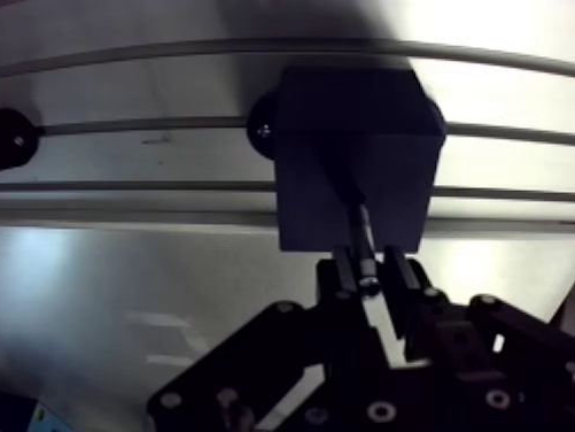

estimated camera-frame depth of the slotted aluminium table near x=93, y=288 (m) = 0.377
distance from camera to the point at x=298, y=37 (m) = 0.230
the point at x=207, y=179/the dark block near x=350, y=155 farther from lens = point at x=207, y=179
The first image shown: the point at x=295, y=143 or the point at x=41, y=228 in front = point at x=295, y=143
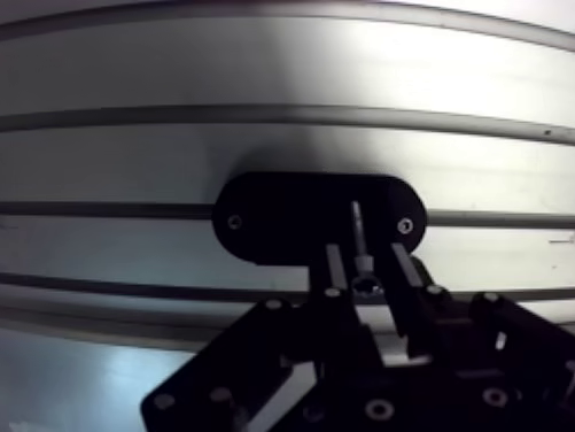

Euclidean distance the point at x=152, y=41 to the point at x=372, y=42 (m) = 0.100
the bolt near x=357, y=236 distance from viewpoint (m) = 0.188
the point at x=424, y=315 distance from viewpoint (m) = 0.126
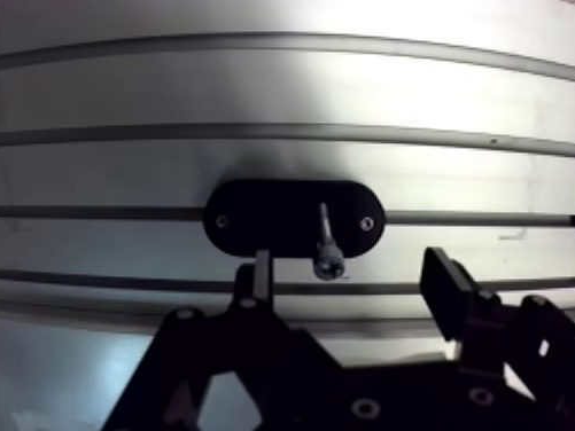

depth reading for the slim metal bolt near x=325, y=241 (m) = 0.221
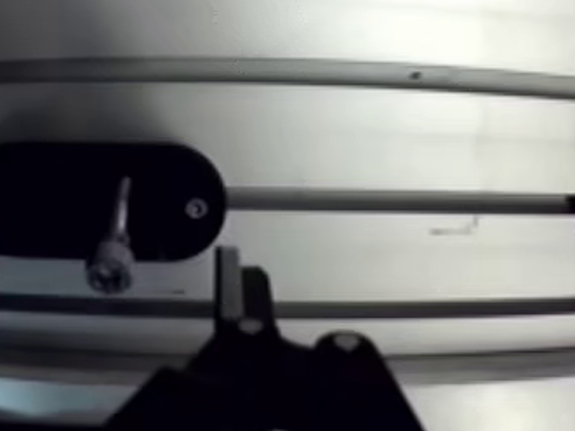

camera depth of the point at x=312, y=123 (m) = 0.246
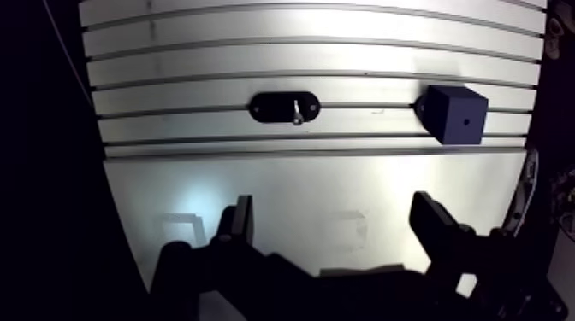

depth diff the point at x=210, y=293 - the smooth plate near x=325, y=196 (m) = 0.108
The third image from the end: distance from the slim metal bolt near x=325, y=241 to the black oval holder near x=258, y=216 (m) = 0.043
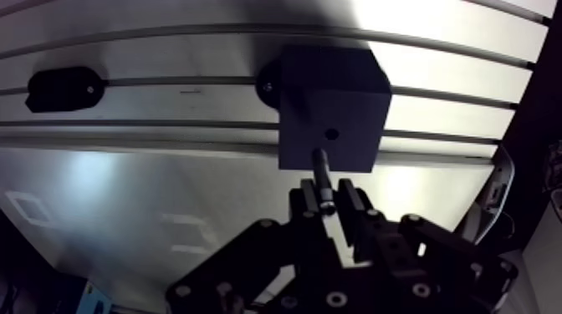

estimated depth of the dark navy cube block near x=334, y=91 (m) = 0.200
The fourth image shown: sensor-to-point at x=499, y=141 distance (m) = 0.255
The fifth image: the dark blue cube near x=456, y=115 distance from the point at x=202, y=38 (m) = 0.383
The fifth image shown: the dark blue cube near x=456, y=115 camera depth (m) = 0.420
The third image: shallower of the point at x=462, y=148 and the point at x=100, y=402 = point at x=462, y=148
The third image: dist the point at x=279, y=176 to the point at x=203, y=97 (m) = 0.062
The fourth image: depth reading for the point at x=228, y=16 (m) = 0.228
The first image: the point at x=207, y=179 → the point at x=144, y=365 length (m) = 0.283
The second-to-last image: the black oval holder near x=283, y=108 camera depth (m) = 0.472
